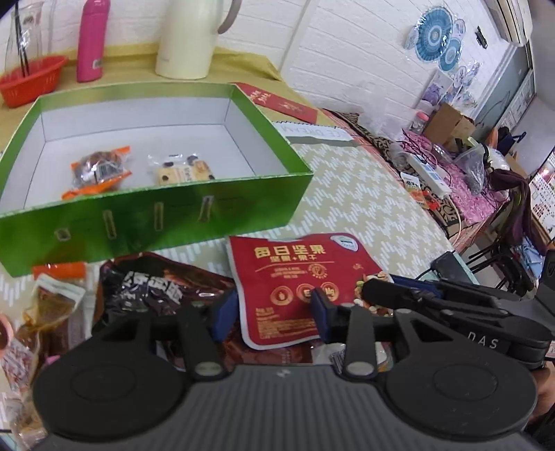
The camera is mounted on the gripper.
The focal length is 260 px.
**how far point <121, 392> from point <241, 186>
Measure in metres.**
0.156 metres

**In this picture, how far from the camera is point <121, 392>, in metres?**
It's 0.043 metres away.

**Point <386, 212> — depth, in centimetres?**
Roughly 35.5 centimetres from the viewpoint.

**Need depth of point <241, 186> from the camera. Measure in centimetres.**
Maybe 18.2 centimetres.

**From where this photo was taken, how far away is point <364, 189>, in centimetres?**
Somewhere near 37.0 centimetres.

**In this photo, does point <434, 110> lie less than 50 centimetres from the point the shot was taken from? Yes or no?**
no

